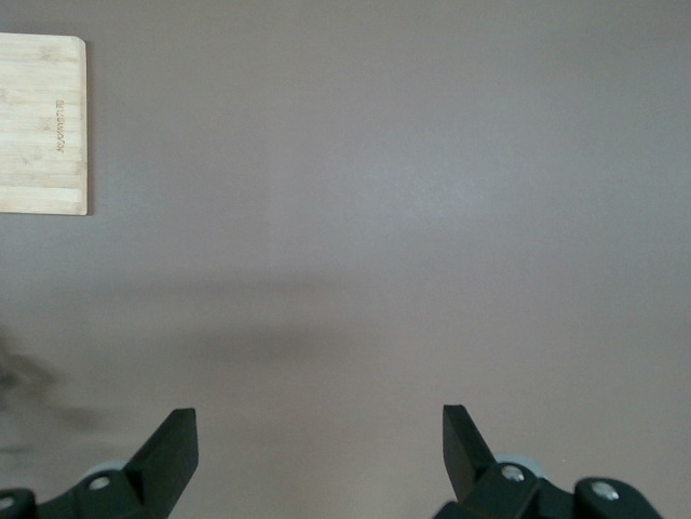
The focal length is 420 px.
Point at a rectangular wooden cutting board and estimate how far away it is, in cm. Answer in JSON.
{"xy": [44, 168], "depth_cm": 57.5}
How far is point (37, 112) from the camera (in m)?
0.569
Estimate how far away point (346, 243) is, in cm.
58.9
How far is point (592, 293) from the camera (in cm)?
59.0
